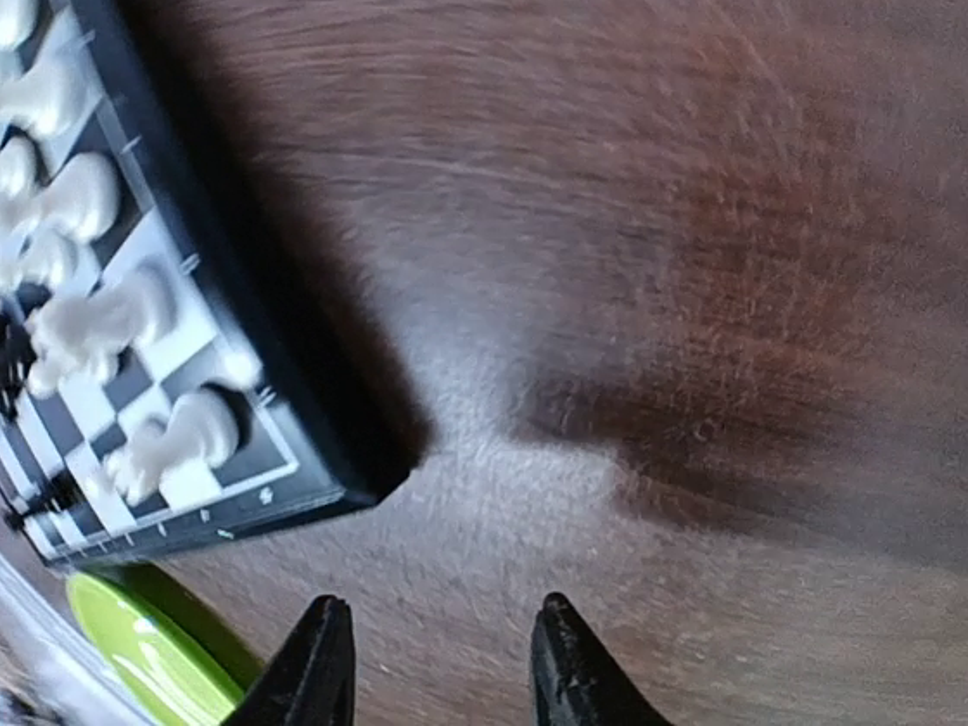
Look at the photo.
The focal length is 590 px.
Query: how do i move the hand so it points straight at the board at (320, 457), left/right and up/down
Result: Left 2.4 centimeters; up 1.3 centimeters.
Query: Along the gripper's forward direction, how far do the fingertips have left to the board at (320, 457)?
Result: 3.1 centimeters.
